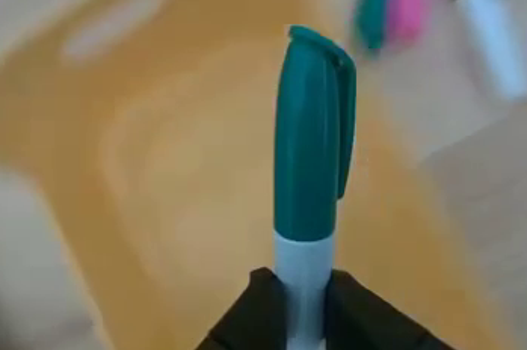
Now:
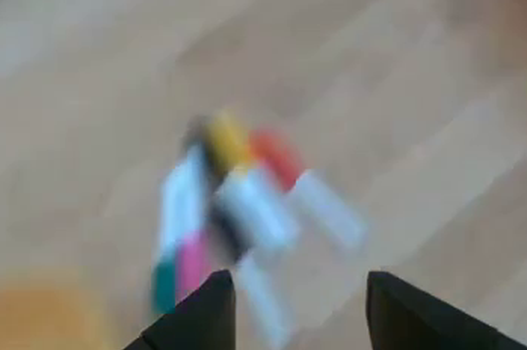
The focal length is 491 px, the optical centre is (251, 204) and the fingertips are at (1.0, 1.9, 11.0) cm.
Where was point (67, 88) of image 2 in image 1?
out of view
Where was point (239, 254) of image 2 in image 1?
out of view
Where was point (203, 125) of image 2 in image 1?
out of view
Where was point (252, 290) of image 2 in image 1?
[482, 26]
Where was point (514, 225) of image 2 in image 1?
out of view
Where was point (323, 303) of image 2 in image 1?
out of view
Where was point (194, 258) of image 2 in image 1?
out of view
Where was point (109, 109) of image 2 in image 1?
out of view
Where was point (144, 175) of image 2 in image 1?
out of view
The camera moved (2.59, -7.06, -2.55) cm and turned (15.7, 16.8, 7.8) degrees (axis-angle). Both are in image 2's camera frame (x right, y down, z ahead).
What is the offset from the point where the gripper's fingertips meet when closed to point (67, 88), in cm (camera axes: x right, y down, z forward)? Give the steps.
Same point in image 1: out of view, so can't triangulate
Depth by eye ≈ 29.4 cm
Right of the camera = (x - centre x) × depth / focal length = (67 - 251) × 29.4 / 491 = -11.0 cm
Down from the camera = (y - centre y) × depth / focal length = (88 - 204) × 29.4 / 491 = -6.9 cm
Offset = (right, down, depth) - fingertips = (-11.0, -6.9, 29.4) - (1.0, 1.9, 11.0) = (-12.0, -8.8, 18.4) cm
Between the fingers? no
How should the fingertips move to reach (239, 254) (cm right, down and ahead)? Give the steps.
Same point in image 1: out of view, so can't triangulate
Depth by eye ≈ 27.7 cm
Right of the camera = (x - centre x) × depth / focal length = (239 - 251) × 27.7 / 491 = -0.7 cm
Down from the camera = (y - centre y) × depth / focal length = (254 - 204) × 27.7 / 491 = 2.8 cm
Offset = (right, down, depth) - fingertips = (-0.7, 2.8, 27.7) - (1.0, 1.9, 11.0) = (-1.7, 0.9, 16.7) cm
Between the fingers? no
